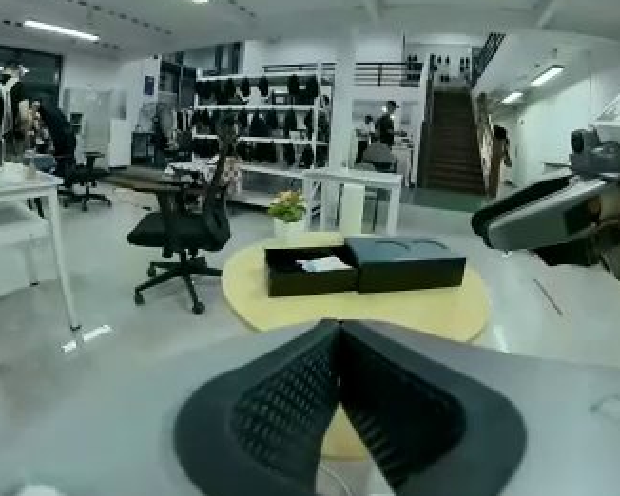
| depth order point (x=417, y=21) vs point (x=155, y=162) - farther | point (x=155, y=162) |
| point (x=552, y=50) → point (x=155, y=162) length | 25.7 ft |
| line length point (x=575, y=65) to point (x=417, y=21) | 10.2 ft |
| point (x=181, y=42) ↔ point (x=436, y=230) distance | 16.9 ft |
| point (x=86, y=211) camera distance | 10.3 ft |
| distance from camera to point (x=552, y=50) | 9.9 ft |
